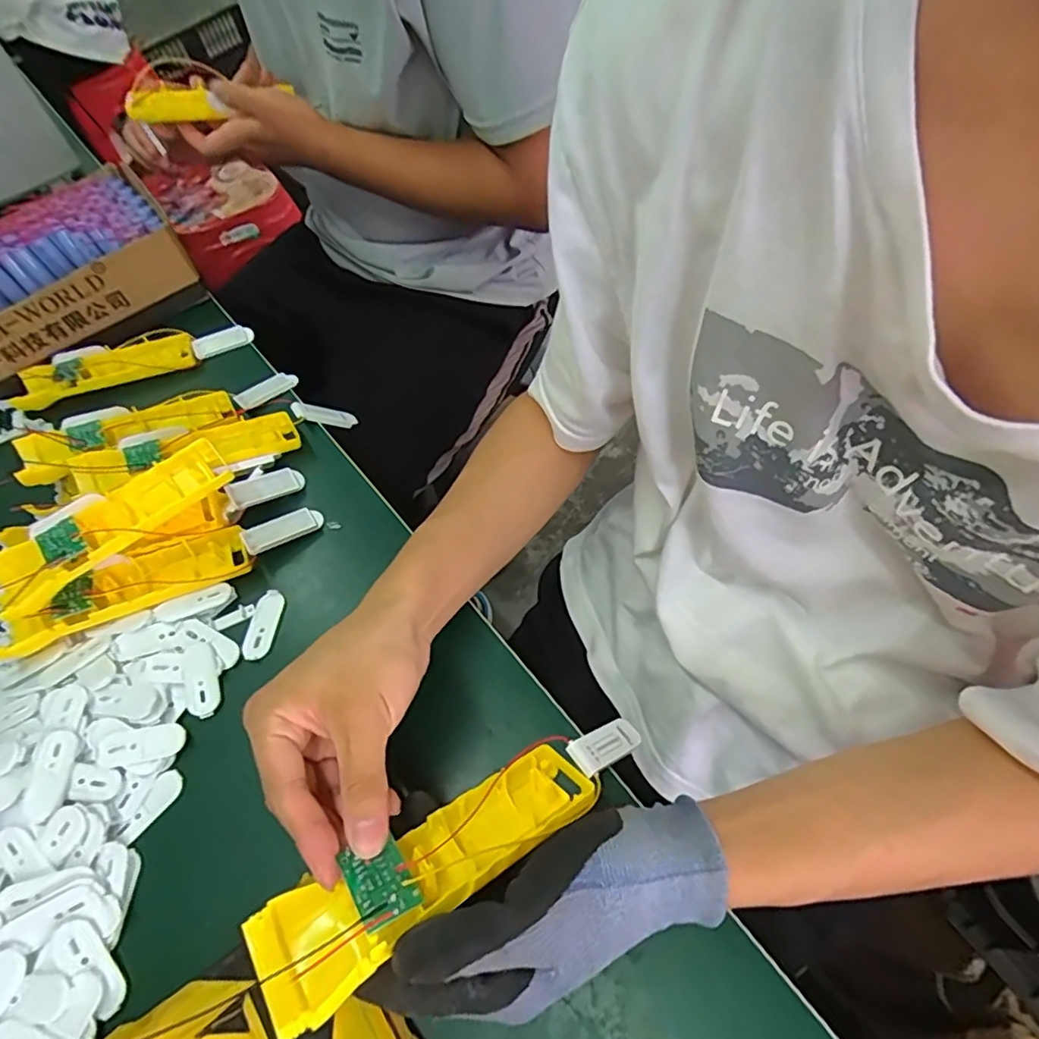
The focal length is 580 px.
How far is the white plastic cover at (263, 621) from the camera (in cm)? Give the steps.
Opposite edges: (275, 590), (251, 661)
True span: about 5.3 cm
Span in pixels = sqrt((275 - 251)^2 + (661 - 590)^2) = 75 px
Depth = focal length * true span / span in pixels = 580 * 5.3 / 75 = 41.0 cm
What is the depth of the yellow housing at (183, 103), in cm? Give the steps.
Opposite edges: (124, 111), (226, 107)
True span: about 10.3 cm
Span in pixels = sqrt((226 - 124)^2 + (111 - 107)^2) = 102 px
Depth = focal length * true span / span in pixels = 580 * 10.3 / 102 = 58.6 cm
